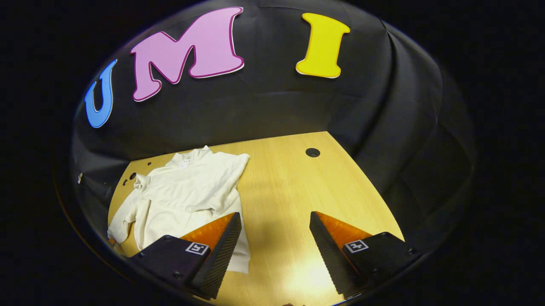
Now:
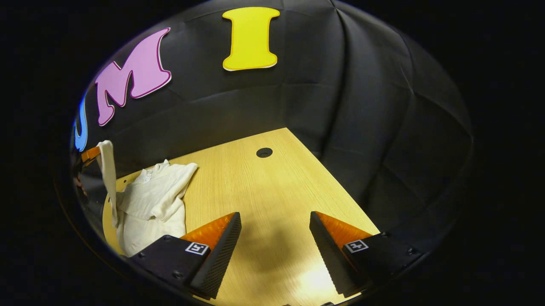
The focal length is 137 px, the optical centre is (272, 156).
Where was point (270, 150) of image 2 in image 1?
[317, 151]
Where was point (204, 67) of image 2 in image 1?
[278, 64]
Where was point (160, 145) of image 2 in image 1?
[205, 132]
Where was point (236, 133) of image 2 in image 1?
[285, 130]
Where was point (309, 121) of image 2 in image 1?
[349, 129]
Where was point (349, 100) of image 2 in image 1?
[385, 117]
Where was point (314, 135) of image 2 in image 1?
[350, 143]
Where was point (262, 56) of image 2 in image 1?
[329, 66]
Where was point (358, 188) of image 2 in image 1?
hidden
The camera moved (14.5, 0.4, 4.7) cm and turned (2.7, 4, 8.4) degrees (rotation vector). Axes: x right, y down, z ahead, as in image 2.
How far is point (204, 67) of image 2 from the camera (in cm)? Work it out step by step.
Match in image 1: (278, 64)
Lens distortion: too large to triangulate
Depth by eye ≈ 27.5 cm
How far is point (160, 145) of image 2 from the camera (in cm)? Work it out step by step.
Match in image 1: (205, 132)
Lens distortion: too large to triangulate
Depth by eye ≈ 40.7 cm
